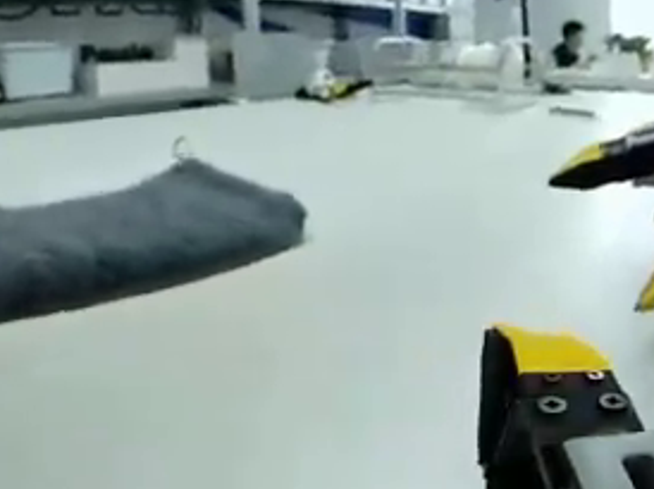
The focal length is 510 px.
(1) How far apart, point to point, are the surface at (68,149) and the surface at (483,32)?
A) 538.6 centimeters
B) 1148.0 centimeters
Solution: A
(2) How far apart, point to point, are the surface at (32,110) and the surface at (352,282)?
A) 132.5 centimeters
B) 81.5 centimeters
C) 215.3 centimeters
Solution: C
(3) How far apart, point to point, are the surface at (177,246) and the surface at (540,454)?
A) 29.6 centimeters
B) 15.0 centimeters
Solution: A
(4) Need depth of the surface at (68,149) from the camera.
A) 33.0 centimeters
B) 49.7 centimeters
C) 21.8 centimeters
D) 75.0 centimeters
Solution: D
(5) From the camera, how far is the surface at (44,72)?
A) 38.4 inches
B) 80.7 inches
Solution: B
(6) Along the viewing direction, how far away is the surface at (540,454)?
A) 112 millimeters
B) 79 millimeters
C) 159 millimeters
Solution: B
